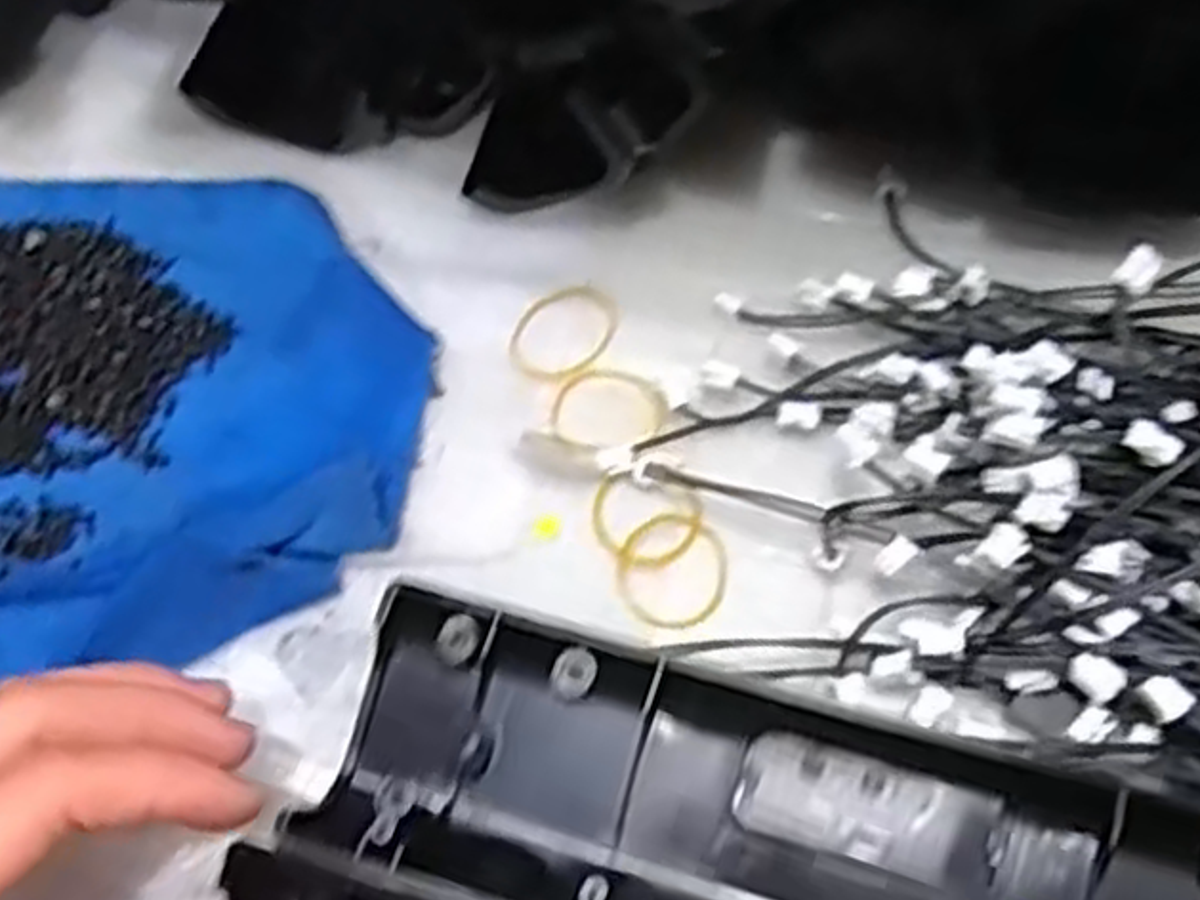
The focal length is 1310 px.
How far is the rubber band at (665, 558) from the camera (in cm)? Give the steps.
Opposite edges: (671, 511), (671, 631)
Actual size: about 3.1 cm
Size in the image = 631 - 511 = 120 px
Distance from the camera = focal length * actual size / size in the image = 1310 * 3.1 / 120 = 33.8 cm
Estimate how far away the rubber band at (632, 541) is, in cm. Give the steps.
Opposite edges: (589, 521), (702, 521)
Actual size: about 3.0 cm
Size in the image = 702 - 589 = 113 px
Distance from the camera = focal length * actual size / size in the image = 1310 * 3.0 / 113 = 34.8 cm
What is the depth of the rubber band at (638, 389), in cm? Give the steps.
Opposite edges: (548, 411), (670, 410)
Actual size: about 3.4 cm
Size in the image = sqrt((670 - 548)^2 + (411 - 410)^2) = 122 px
Distance from the camera = focal length * actual size / size in the image = 1310 * 3.4 / 122 = 36.5 cm
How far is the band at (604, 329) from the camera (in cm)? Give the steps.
Opposite edges: (511, 331), (618, 330)
Actual size: about 3.0 cm
Size in the image = sqrt((618 - 511)^2 + (331 - 330)^2) = 107 px
Distance from the camera = focal length * actual size / size in the image = 1310 * 3.0 / 107 = 36.7 cm
